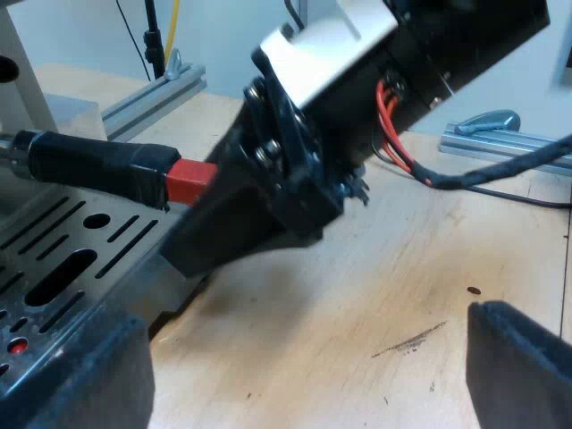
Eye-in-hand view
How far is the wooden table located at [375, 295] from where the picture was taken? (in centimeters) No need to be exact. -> 41 cm
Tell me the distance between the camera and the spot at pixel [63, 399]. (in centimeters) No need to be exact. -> 8 cm
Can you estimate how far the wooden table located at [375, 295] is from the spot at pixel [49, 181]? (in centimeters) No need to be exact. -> 24 cm
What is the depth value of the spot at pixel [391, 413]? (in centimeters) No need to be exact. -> 33 cm
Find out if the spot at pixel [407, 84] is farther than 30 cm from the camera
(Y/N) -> N
